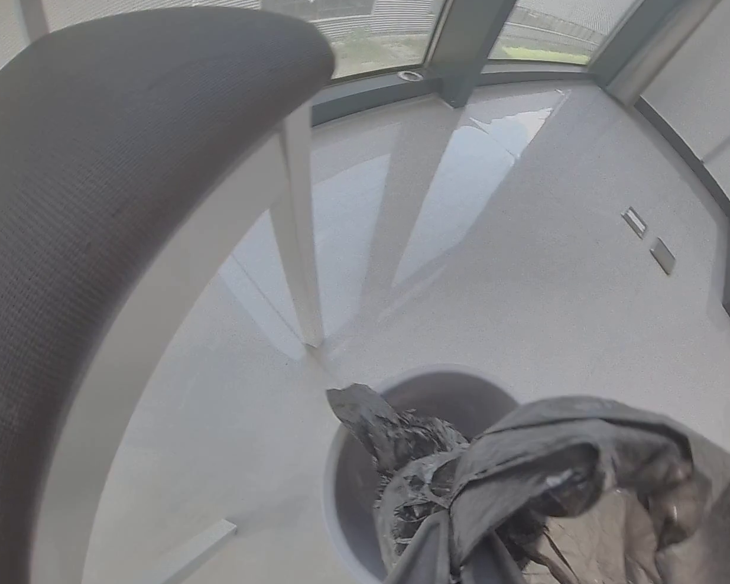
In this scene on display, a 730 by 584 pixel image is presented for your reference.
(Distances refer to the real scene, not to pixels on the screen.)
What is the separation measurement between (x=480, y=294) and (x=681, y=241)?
1.142 m

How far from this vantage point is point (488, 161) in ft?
2.625

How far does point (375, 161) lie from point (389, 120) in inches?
7.29

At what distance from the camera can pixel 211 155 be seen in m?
0.106

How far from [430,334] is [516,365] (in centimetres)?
18.7

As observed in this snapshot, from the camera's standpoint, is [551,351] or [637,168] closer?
[551,351]

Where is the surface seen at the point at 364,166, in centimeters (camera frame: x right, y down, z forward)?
(-0.9, -29.3, 71.7)

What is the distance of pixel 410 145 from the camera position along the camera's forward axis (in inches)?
30.53

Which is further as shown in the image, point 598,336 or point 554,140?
point 554,140

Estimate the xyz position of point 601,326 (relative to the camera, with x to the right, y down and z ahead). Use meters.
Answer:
(0.569, 0.064, 0.598)

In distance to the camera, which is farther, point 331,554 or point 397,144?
point 397,144

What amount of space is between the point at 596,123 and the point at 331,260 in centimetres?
148.0

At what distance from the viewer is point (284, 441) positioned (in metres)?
0.439

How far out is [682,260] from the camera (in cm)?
80.5

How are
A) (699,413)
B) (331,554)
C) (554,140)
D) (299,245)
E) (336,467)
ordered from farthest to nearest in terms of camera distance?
1. (554,140)
2. (699,413)
3. (331,554)
4. (299,245)
5. (336,467)

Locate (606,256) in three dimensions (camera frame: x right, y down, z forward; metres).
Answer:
(0.679, -0.133, 0.712)

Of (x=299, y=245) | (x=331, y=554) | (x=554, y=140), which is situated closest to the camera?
(x=299, y=245)

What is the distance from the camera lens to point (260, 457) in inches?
16.72

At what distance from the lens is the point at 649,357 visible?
0.577 meters

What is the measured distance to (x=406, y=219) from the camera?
65.7cm

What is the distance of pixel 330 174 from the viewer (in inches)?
27.25

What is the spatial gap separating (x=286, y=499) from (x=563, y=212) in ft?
3.114

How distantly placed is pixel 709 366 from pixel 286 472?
1296 millimetres
